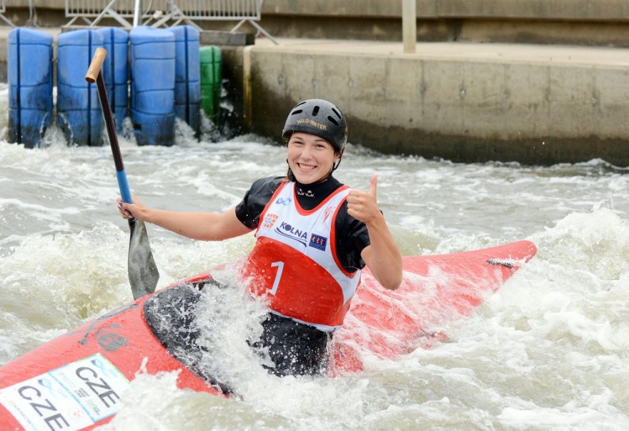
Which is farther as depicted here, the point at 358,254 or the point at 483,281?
the point at 483,281

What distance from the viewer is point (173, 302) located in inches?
264

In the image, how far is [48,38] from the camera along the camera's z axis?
18.0m

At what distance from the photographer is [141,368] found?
616 centimetres

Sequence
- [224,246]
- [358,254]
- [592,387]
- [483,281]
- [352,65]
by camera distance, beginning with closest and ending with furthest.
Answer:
[358,254] < [592,387] < [483,281] < [224,246] < [352,65]

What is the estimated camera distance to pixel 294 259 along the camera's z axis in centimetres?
631

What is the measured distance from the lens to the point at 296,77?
19.0 meters

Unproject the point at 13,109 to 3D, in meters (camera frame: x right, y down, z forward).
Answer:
(-2.82, -0.99, 17.94)

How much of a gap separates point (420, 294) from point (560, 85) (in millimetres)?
7666

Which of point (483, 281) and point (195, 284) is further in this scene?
point (483, 281)

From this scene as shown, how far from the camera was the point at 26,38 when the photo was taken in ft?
58.3

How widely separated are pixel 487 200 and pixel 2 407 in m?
9.44

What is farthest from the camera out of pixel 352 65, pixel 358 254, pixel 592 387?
pixel 352 65

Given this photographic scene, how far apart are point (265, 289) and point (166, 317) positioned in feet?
1.23

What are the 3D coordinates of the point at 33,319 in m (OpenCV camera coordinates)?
(-1.28, 0.47, 8.75)

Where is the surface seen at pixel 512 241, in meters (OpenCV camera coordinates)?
(1.28, 0.17, 12.36)

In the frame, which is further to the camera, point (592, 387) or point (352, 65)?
point (352, 65)

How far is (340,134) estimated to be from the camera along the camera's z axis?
627 cm

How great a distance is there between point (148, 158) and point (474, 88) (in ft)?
10.3

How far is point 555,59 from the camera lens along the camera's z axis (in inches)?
670

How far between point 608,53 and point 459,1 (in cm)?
361

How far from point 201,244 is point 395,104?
6.35 meters

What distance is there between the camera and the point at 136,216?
722 cm
